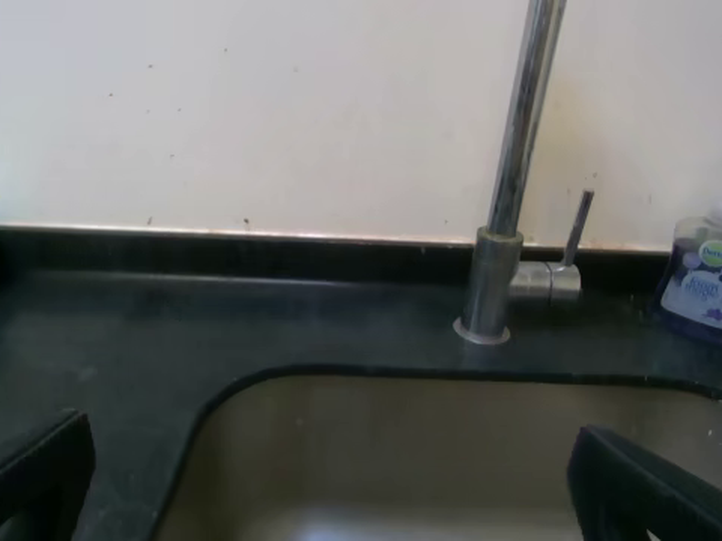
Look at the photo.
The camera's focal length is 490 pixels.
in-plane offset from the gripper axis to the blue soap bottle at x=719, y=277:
right by 0.317 m and down by 0.122 m
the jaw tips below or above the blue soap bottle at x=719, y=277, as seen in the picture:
below
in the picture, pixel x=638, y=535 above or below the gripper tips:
below
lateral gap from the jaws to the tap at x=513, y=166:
right by 0.126 m
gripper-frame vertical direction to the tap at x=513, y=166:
down
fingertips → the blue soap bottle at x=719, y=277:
0.449 m
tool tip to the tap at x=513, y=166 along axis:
0.289 m
